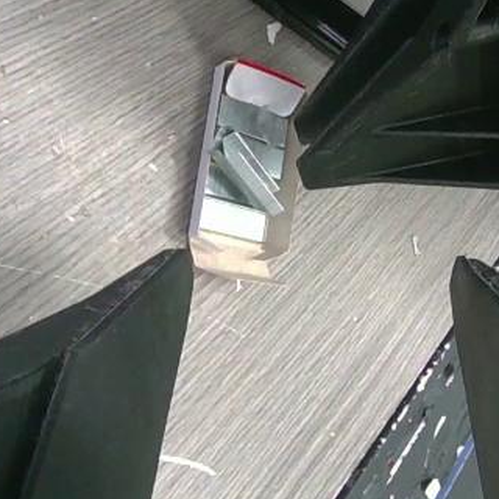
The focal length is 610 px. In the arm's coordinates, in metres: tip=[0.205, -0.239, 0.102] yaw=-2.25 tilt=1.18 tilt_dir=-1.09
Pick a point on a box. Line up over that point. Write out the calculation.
Box: at (236, 239)
Spot straight below the gripper: (139, 263)
Error right in the picture ≈ 0.035 m
Error up in the picture ≈ 0.010 m
Picture right, in the arm's axes = (cos(yaw), sin(yaw)) = (cos(-2.25), sin(-2.25)) = (-0.628, -0.778)
Picture up, in the arm's axes = (-sin(yaw), cos(yaw)) = (0.778, -0.628)
Move = error right · picture right + error up · picture up = 0.035 · (-0.628, -0.778) + 0.010 · (0.778, -0.628) = (-0.014, -0.034) m
Goal = tip + move = (0.205, -0.239) + (-0.014, -0.034) = (0.191, -0.273) m
Length of the move = √((-0.014)² + (-0.034)²) = 0.037 m
Lined up already (within 0.02 m)? 0.037 ≥ 0.02, so no
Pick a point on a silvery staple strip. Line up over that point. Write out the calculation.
Silvery staple strip: at (236, 159)
Spot straight below the gripper: (139, 263)
Error right in the picture ≈ 0.034 m
Error up in the picture ≈ 0.041 m
Picture right, in the arm's axes = (cos(yaw), sin(yaw)) = (cos(-2.25), sin(-2.25)) = (-0.628, -0.778)
Picture up, in the arm's axes = (-sin(yaw), cos(yaw)) = (0.778, -0.628)
Move = error right · picture right + error up · picture up = 0.034 · (-0.628, -0.778) + 0.041 · (0.778, -0.628) = (0.011, -0.052) m
Goal = tip + move = (0.205, -0.239) + (0.011, -0.052) = (0.216, -0.291) m
Length of the move = √(0.011² + (-0.052)²) = 0.053 m
Lined up already (within 0.02 m)? 0.053 ≥ 0.02, so no
